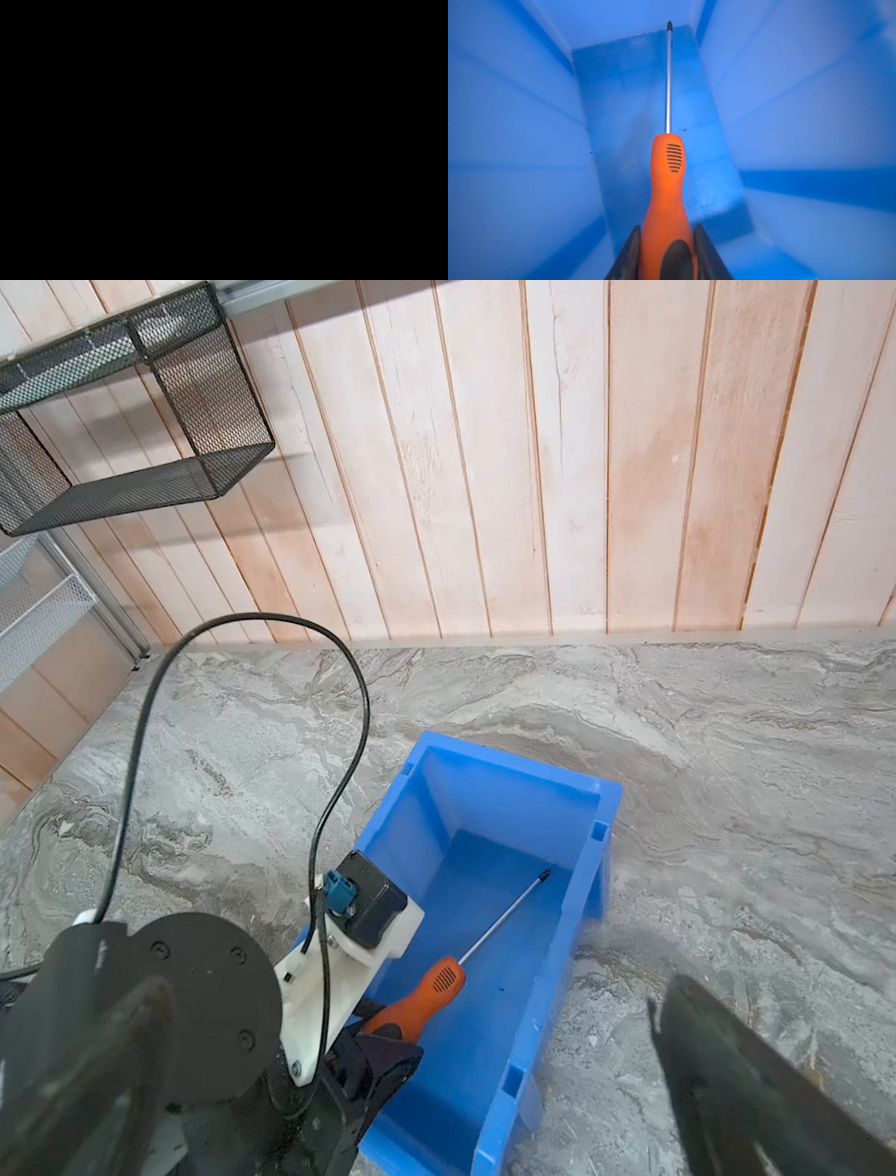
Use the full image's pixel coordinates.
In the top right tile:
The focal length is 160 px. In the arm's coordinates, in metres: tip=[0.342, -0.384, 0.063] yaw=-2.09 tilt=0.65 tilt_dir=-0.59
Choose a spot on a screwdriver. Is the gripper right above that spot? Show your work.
Screwdriver: pixel (667, 184)
Going straight down, the gripper lands at: (667, 232)
Offset right in the image ≈ -0.001 m
Offset up in the image ≈ 0.027 m
Image right, in the arm's axes = (cos(yaw), sin(yaw)) = (cos(-2.09), sin(-2.09)) = (-0.496, -0.868)
Image up, in the arm's axes = (-sin(yaw), cos(yaw)) = (0.868, -0.496)
Move = offset right × image right + offset up × image up = -0.001 × (-0.496, -0.868) + 0.027 × (0.868, -0.496) = (0.024, -0.013) m
Target = tip + move = (0.342, -0.384) + (0.024, -0.013) = (0.366, -0.397) m
Distance to move = √(0.024² + (-0.013)²) = 0.027 m
Lined up (within 0.02 m)? 0.027 ≥ 0.02, so no
